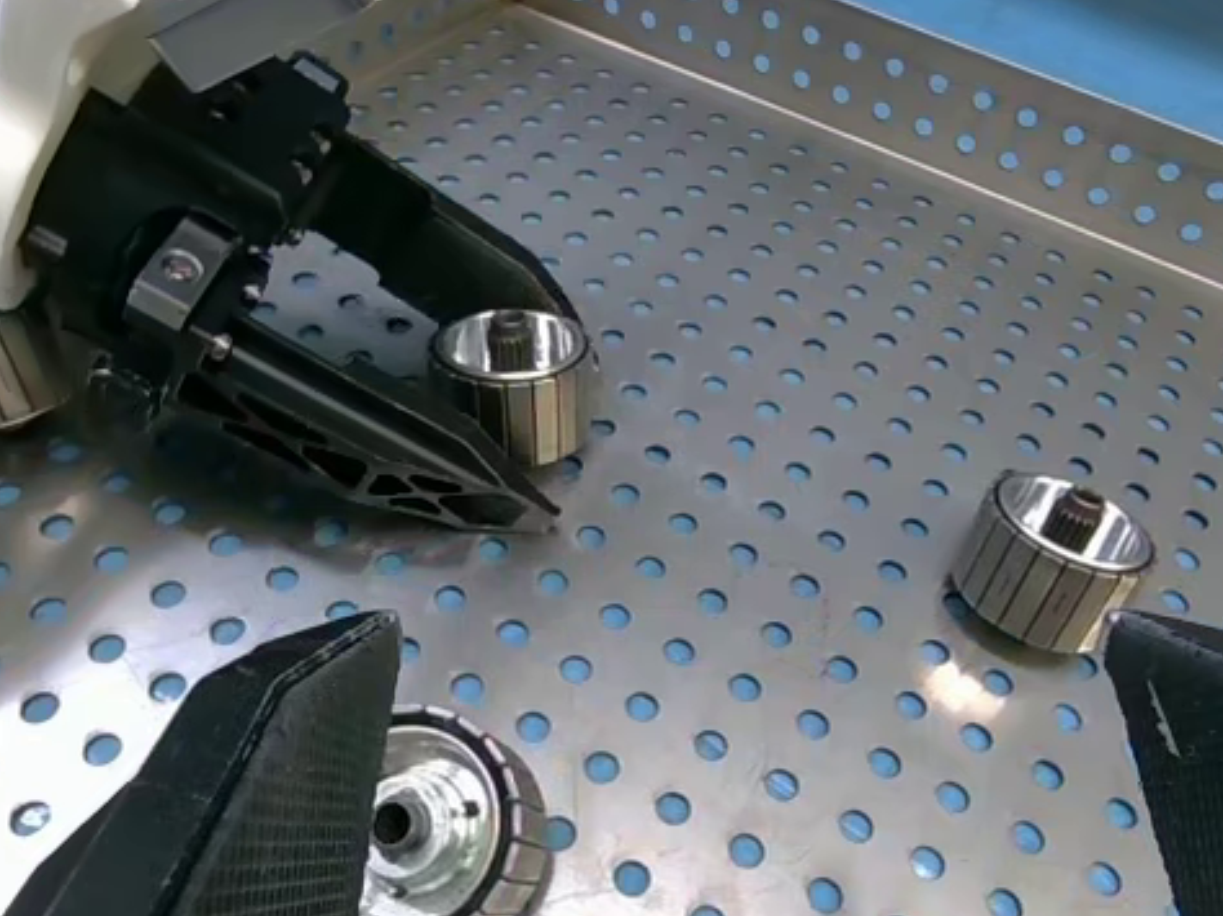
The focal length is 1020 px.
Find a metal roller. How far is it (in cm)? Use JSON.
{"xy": [1053, 558], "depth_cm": 20.2}
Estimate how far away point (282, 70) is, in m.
0.191
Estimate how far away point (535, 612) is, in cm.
21.0
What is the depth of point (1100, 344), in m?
0.290
